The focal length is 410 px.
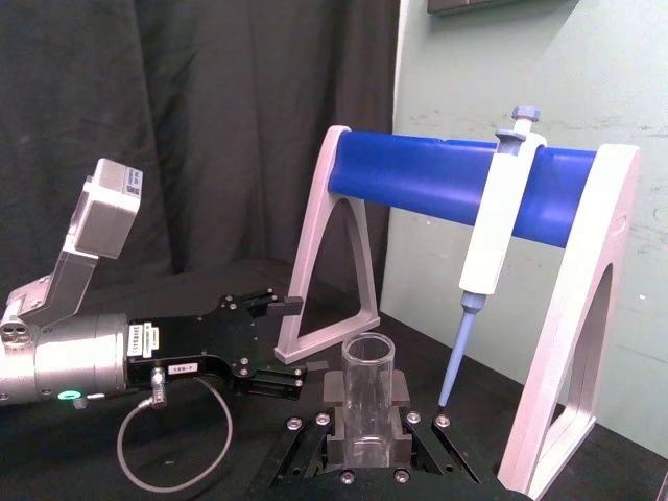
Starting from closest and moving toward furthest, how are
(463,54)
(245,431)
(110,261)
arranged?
1. (245,431)
2. (110,261)
3. (463,54)

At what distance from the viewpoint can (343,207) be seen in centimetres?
51.4

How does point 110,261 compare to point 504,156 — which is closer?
point 504,156

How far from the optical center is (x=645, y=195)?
0.60m

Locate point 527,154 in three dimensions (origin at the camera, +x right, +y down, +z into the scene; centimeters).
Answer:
(13.8, -6.8, 29.0)

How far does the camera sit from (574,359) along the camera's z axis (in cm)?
37.8

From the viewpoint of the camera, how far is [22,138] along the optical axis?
0.56m

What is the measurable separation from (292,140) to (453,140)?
1.663ft

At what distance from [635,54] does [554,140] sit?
151mm

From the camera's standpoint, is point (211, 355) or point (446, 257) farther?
point (446, 257)

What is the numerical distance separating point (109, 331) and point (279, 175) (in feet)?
1.90

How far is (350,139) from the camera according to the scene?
1.477 ft

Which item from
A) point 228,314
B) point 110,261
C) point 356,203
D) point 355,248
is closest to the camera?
point 228,314

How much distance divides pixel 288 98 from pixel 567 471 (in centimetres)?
70.8

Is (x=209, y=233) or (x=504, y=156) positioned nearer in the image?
(x=504, y=156)

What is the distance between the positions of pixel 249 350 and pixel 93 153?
0.48 meters

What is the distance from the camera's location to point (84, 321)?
29.2 cm

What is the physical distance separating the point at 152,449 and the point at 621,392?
2.382 ft

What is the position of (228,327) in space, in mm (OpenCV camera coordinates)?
(-87, 63, 342)

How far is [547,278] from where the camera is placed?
0.75 metres

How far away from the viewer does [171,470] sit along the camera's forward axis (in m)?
0.35

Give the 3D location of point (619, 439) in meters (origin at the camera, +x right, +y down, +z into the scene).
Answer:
(0.277, 0.183, 0.395)

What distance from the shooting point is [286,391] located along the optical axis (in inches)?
12.67
